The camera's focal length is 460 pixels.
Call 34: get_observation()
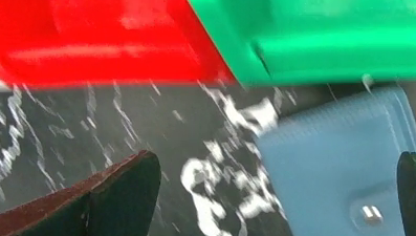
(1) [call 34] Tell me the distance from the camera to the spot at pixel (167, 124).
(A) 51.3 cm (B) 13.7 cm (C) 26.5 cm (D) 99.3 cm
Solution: C
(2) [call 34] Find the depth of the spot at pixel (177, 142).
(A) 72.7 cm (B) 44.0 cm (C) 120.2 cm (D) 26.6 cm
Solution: D
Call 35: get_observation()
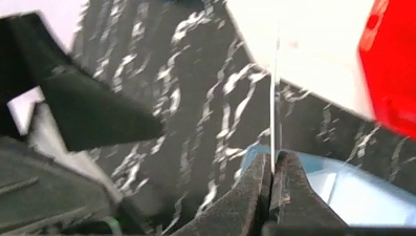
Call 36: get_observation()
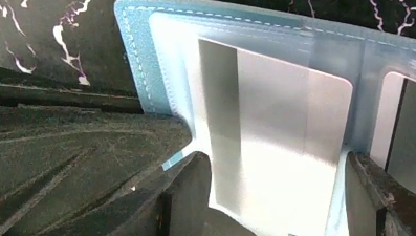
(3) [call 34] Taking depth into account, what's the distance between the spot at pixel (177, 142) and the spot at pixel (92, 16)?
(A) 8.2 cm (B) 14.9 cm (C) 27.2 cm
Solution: A
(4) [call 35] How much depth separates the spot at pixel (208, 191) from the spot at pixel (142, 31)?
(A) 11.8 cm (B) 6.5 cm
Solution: A
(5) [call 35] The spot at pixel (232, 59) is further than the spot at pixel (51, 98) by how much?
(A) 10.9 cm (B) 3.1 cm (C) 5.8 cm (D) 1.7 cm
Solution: A
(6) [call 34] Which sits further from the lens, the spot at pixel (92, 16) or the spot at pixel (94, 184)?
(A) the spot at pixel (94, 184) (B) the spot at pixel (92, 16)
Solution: B
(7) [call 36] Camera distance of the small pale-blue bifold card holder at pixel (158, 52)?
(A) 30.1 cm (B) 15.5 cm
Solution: B
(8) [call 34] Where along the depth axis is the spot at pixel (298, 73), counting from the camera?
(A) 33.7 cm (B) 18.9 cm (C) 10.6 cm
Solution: B
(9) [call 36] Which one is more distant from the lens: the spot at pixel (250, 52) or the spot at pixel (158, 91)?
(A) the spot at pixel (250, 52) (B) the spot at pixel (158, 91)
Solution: B
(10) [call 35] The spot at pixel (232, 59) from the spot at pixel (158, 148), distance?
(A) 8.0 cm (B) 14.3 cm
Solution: B
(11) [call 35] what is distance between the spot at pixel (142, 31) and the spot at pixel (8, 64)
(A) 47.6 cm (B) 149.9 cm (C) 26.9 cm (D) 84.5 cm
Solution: C
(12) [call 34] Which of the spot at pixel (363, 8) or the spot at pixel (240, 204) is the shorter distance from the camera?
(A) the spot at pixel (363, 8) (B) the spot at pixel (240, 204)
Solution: A
